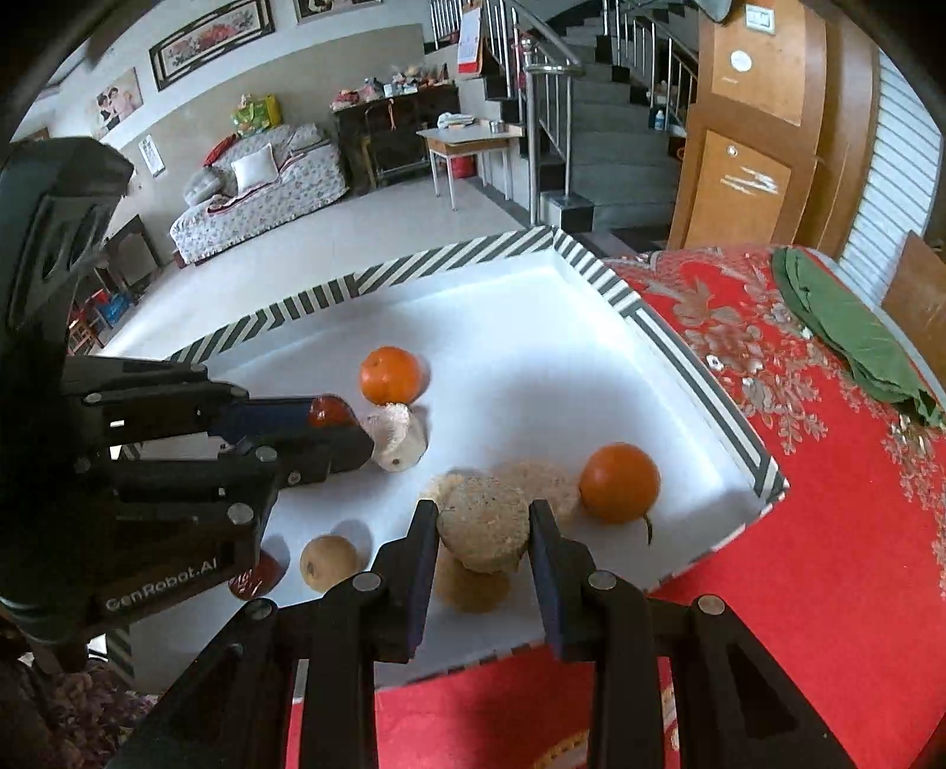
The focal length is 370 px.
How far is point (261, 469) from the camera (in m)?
0.092
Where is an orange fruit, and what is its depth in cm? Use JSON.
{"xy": [392, 377], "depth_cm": 17.4}
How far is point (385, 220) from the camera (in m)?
2.107
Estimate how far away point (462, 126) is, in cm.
190.9
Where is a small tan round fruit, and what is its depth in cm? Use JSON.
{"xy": [330, 559], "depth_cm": 12.7}
